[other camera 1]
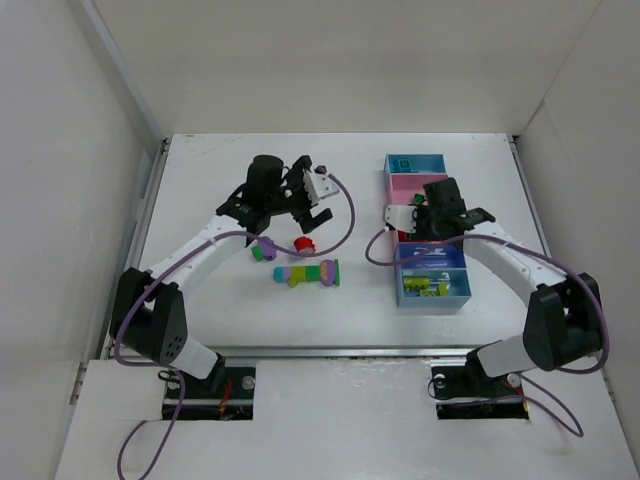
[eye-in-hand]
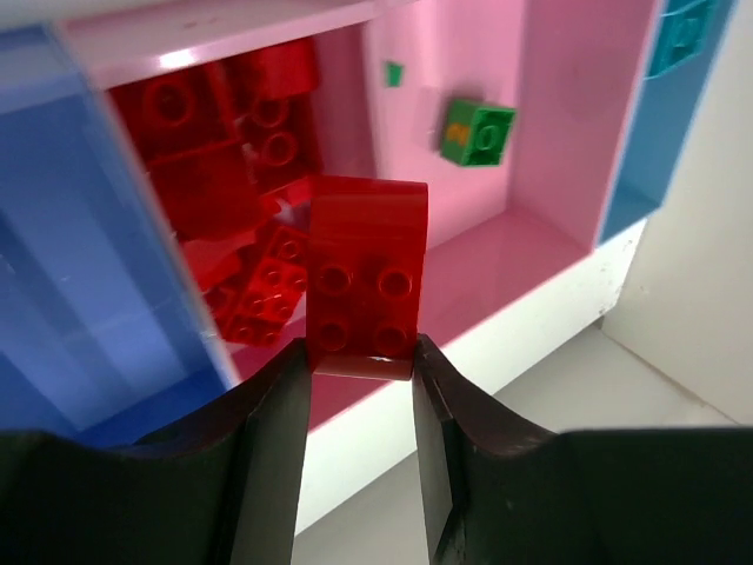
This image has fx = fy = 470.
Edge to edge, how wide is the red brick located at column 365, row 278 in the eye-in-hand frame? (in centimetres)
3.1 centimeters

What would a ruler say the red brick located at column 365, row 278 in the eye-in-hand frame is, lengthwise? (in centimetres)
5.6 centimeters

